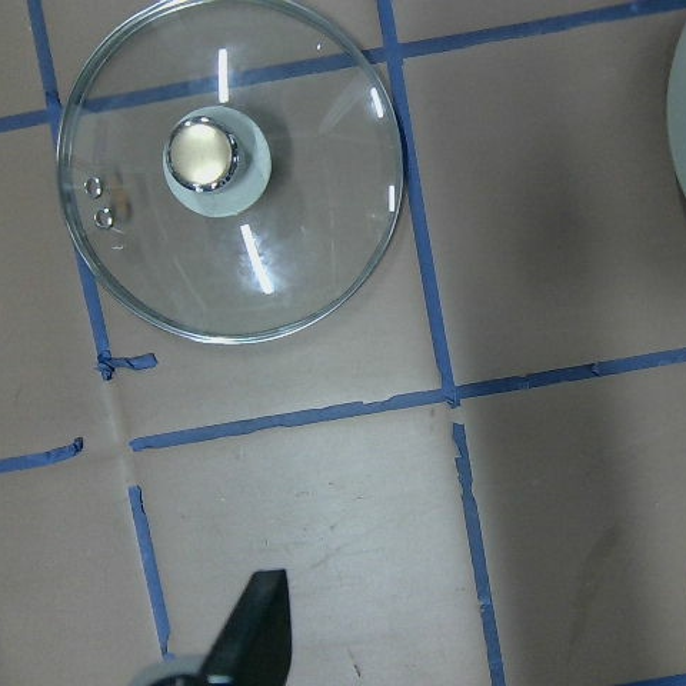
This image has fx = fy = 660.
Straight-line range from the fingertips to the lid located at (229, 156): 33 centimeters.
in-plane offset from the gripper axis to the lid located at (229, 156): Left 14 centimeters and up 15 centimeters.
